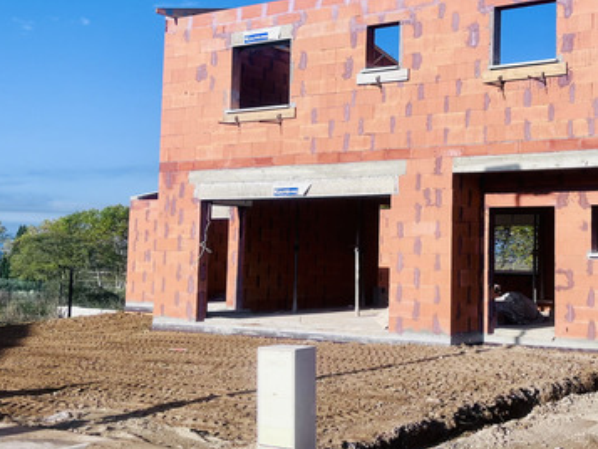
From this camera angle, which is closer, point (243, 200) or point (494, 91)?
point (494, 91)

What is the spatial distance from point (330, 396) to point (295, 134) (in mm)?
8533

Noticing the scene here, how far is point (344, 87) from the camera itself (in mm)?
17501

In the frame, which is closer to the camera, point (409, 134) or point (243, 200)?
point (409, 134)

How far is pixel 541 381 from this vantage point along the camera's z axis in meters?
12.0

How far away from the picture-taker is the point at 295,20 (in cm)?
1844

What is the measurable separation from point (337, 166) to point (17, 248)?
49.2m

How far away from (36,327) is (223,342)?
268 inches

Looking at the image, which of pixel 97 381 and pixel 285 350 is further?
pixel 97 381

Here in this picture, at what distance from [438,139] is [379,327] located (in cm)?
460

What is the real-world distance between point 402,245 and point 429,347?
7.05ft

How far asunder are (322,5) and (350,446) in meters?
12.2

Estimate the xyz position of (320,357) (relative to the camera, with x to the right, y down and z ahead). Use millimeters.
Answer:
(404, 2362, 14842)

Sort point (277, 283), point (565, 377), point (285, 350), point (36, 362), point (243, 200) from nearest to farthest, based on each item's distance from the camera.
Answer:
point (285, 350) < point (565, 377) < point (36, 362) < point (243, 200) < point (277, 283)

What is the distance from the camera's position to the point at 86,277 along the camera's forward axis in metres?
37.5

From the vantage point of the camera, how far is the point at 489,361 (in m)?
13.9

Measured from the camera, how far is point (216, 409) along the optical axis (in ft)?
33.3

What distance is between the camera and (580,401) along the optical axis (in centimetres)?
1067

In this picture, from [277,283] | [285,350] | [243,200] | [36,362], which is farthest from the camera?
[277,283]

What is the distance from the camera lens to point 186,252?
797 inches

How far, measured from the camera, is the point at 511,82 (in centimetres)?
1527

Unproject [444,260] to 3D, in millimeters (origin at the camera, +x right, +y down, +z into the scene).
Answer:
(2822, 695, 15870)

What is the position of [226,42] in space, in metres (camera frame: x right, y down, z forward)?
(-1.67, -4.28, 19.69)
